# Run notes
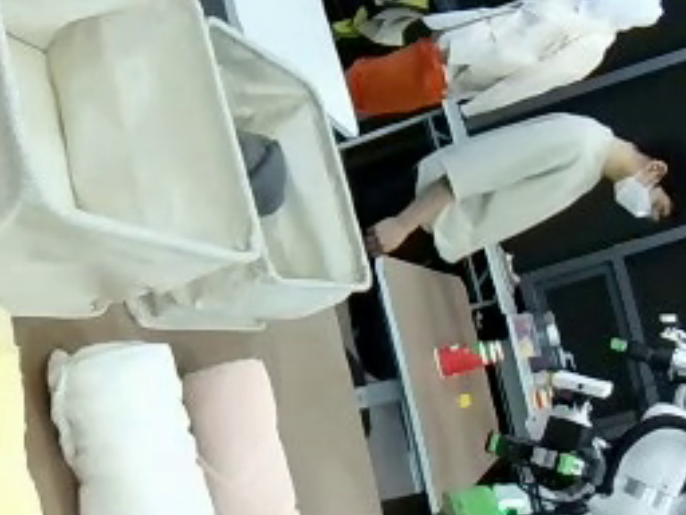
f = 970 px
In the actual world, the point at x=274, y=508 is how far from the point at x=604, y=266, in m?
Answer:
Roughly 3.99 m.
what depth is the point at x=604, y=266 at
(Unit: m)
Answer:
Roughly 4.51 m.
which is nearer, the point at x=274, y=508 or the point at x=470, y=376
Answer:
The point at x=274, y=508.
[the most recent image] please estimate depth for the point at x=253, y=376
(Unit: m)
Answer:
Roughly 0.76 m.
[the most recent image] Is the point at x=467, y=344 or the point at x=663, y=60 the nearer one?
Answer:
The point at x=467, y=344.
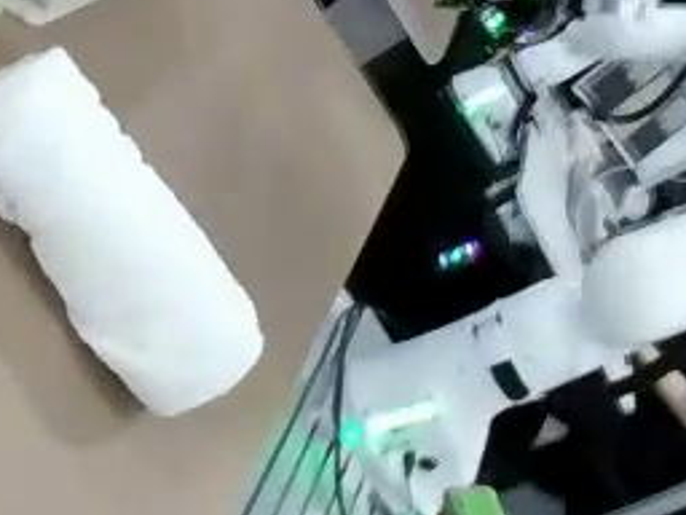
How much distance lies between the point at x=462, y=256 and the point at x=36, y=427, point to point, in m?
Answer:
Roughly 2.50 m.
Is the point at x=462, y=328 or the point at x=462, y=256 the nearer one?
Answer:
The point at x=462, y=328.
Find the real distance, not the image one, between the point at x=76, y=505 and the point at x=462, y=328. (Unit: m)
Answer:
Roughly 0.64 m.
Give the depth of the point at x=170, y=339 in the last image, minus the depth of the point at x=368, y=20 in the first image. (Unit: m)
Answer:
-3.71 m.
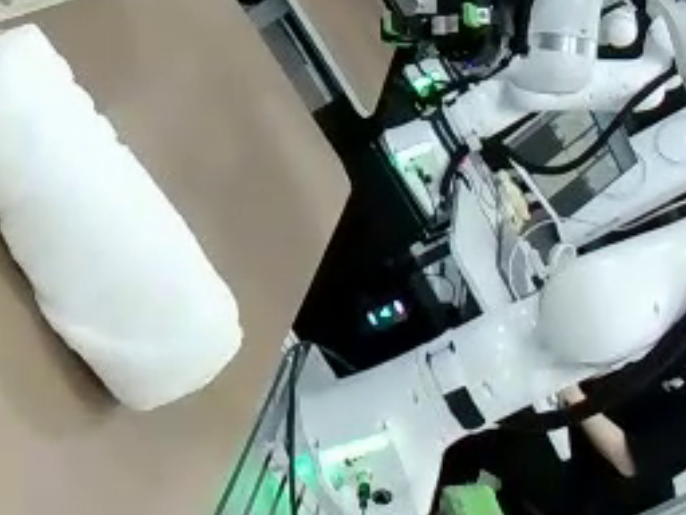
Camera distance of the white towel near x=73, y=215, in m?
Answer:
Roughly 0.46 m.
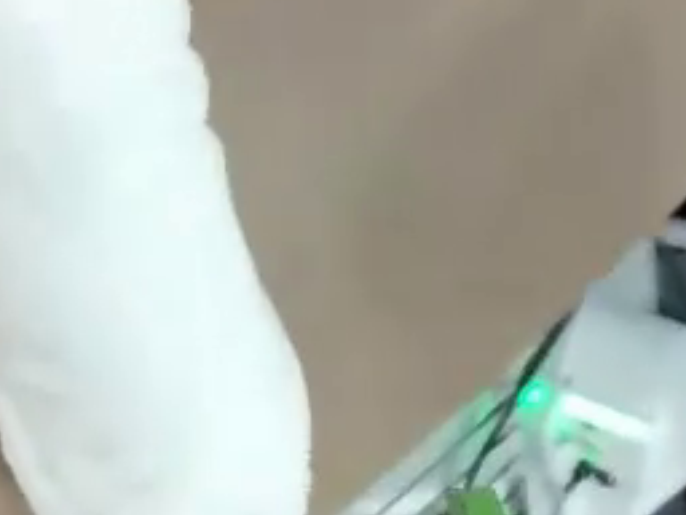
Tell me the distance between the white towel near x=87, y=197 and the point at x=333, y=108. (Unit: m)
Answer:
Roughly 0.16 m.
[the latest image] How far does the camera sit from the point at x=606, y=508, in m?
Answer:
Roughly 0.80 m.
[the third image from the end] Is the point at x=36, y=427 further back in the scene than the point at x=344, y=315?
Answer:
No.
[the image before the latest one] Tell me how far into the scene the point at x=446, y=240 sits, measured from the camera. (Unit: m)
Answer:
Roughly 2.14 m.
